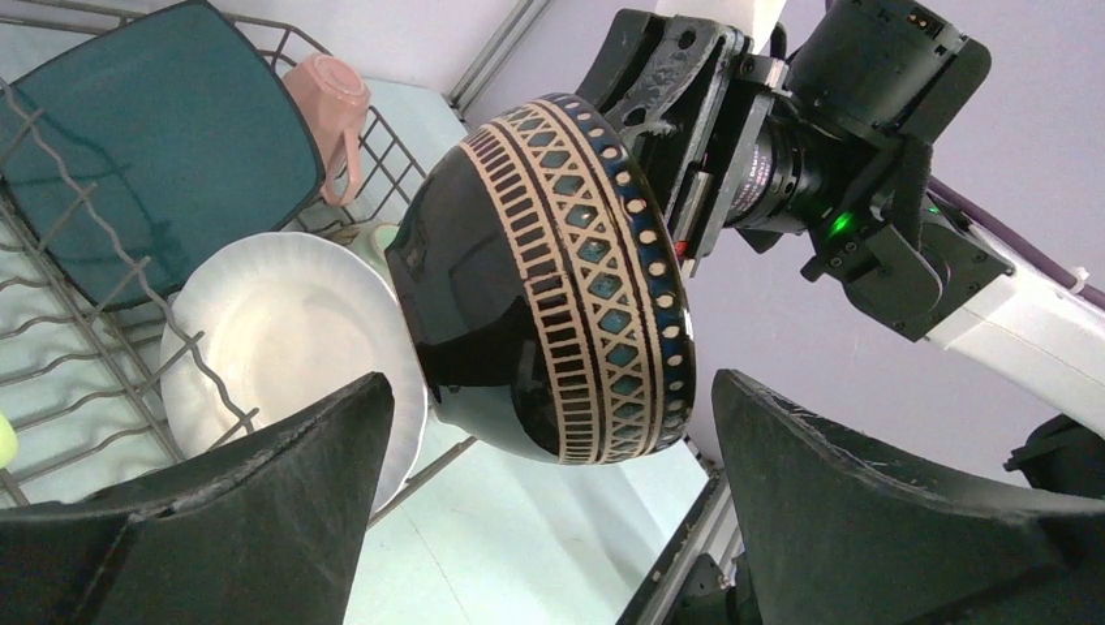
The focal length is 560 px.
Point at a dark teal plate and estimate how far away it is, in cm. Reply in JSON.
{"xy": [143, 143], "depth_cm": 37.8}
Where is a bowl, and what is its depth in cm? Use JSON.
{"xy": [547, 280], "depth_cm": 12.4}
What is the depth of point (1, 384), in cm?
31.6
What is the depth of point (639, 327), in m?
0.125
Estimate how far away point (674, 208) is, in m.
0.220
